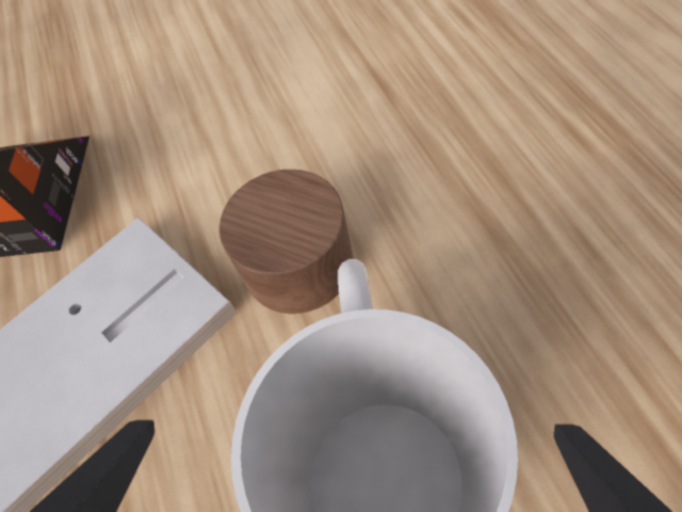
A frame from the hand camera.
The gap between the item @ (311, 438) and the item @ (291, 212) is 1.5 cm.
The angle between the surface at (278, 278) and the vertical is 1 deg.
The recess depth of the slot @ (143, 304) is 0.4 cm.
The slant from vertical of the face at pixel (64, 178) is 0 deg.
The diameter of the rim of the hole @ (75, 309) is 0.6 cm.
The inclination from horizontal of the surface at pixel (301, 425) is 83 deg.
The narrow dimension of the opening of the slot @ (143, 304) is 0.8 cm.
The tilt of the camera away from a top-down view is 31 deg.
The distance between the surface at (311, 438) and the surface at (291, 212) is 9.1 cm.
